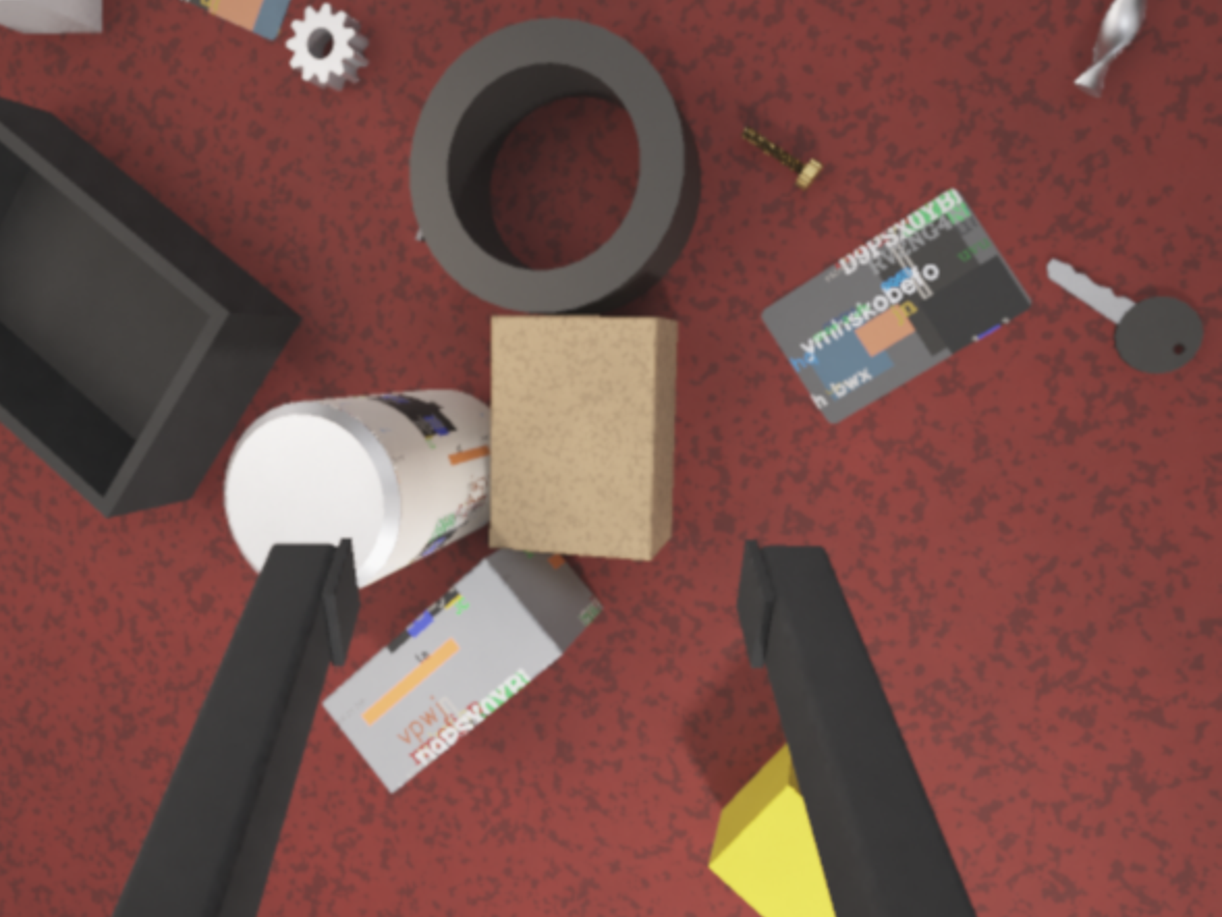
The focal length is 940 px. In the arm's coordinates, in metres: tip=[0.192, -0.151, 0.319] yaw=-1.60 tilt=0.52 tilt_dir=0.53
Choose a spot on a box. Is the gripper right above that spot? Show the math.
Box: pixel (581, 434)
Spot straight below the gripper: (720, 439)
Gap right in the picture ≈ -0.047 m
Gap up in the picture ≈ 0.005 m
Picture right, in the arm's axes = (cos(yaw), sin(yaw)) = (cos(-1.60), sin(-1.60)) = (-0.029, -1.000)
Picture up, in the arm's axes = (-sin(yaw), cos(yaw)) = (1.000, -0.029)
Move = gap right × picture right + gap up × picture up = -0.047 × (-0.029, -1.000) + 0.005 × (1.000, -0.029) = (0.006, 0.047) m
Target = tip + move = (0.192, -0.151) + (0.006, 0.047) = (0.198, -0.104) m
Distance to move = √(0.006² + 0.047²) = 0.047 m
Lined up (within 0.02 m)? 0.047 ≥ 0.02, so no
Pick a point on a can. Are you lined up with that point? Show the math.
Can: pixel (364, 476)
Spot straight below the gripper: (720, 439)
Gap right in the picture ≈ -0.100 m
Gap up in the picture ≈ -0.005 m
Picture right, in the arm's axes = (cos(yaw), sin(yaw)) = (cos(-1.60), sin(-1.60)) = (-0.029, -1.000)
Picture up, in the arm's axes = (-sin(yaw), cos(yaw)) = (1.000, -0.029)
Move = gap right × picture right + gap up × picture up = -0.100 × (-0.029, -1.000) + (-0.005) × (1.000, -0.029) = (-0.002, 0.100) m
Target = tip + move = (0.192, -0.151) + (-0.002, 0.100) = (0.190, -0.051) m
Distance to move = √((-0.002)² + 0.100²) = 0.100 m
Lined up (within 0.02 m)? 0.100 ≥ 0.02, so no
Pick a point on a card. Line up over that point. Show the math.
Card: pixel (895, 308)
Spot straight below the gripper: (720, 439)
Gap right in the picture ≈ 0.065 m
Gap up in the picture ≈ 0.054 m
Picture right, in the arm's axes = (cos(yaw), sin(yaw)) = (cos(-1.60), sin(-1.60)) = (-0.029, -1.000)
Picture up, in the arm's axes = (-sin(yaw), cos(yaw)) = (1.000, -0.029)
Move = gap right × picture right + gap up × picture up = 0.065 × (-0.029, -1.000) + 0.054 × (1.000, -0.029) = (0.052, -0.067) m
Target = tip + move = (0.192, -0.151) + (0.052, -0.067) = (0.244, -0.218) m
Distance to move = √(0.052² + (-0.067)²) = 0.085 m
Lined up before moving (within 0.02 m)? 0.085 ≥ 0.02, so no
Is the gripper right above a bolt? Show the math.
Bolt: pixel (785, 158)
Spot straight below the gripper: (720, 439)
Gap right in the picture ≈ 0.023 m
Gap up in the picture ≈ 0.112 m
Picture right, in the arm's axes = (cos(yaw), sin(yaw)) = (cos(-1.60), sin(-1.60)) = (-0.029, -1.000)
Picture up, in the arm's axes = (-sin(yaw), cos(yaw)) = (1.000, -0.029)
Move = gap right × picture right + gap up × picture up = 0.023 × (-0.029, -1.000) + 0.112 × (1.000, -0.029) = (0.111, -0.026) m
Target = tip + move = (0.192, -0.151) + (0.111, -0.026) = (0.303, -0.177) m
Distance to move = √(0.111² + (-0.026)²) = 0.114 m
Lined up (within 0.02 m)? 0.114 ≥ 0.02, so no
